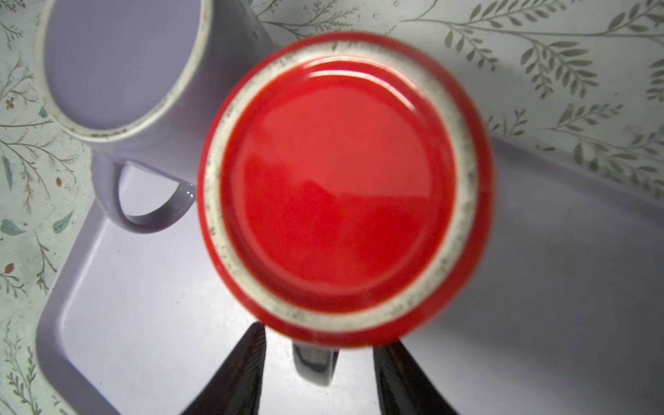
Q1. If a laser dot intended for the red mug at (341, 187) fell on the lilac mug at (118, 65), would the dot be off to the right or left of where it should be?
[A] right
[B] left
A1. B

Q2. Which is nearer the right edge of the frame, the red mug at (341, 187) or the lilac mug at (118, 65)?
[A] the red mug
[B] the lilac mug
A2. A

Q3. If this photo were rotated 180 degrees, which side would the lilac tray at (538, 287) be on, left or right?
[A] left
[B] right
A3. A

